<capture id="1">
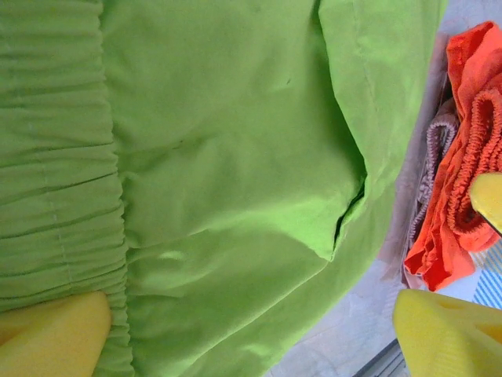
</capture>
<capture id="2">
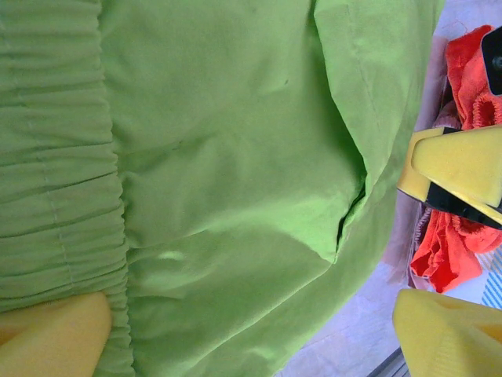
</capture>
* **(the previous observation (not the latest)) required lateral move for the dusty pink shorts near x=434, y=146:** right
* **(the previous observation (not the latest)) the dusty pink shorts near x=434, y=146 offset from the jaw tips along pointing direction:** 264mm
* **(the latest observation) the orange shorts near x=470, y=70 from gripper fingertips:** 369mm
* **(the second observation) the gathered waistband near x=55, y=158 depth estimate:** 68mm
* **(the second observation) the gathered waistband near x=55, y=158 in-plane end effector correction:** 43mm left, 49mm up
